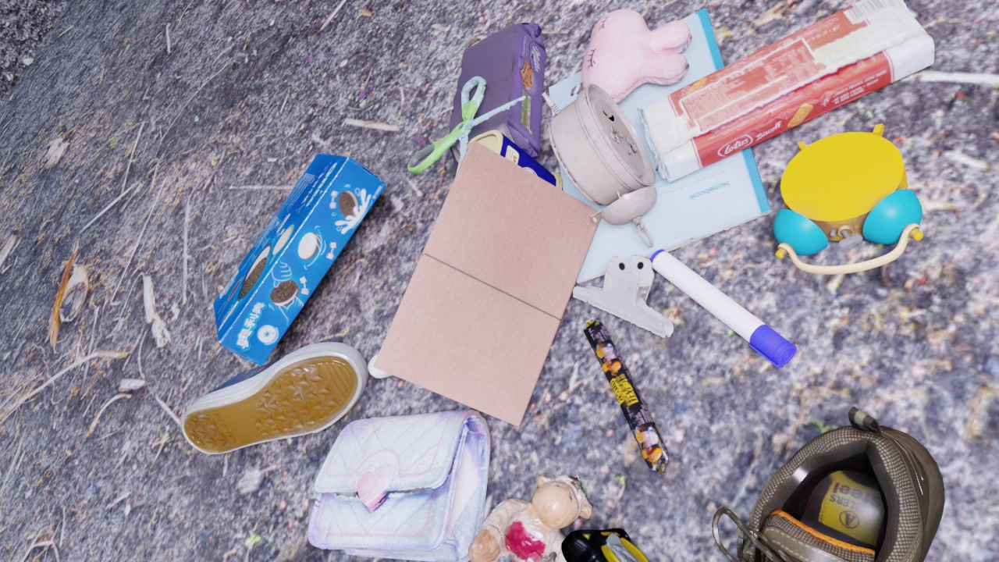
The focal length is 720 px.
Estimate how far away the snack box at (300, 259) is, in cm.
82.7
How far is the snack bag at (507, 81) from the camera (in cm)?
78.5
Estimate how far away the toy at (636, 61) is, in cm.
69.8
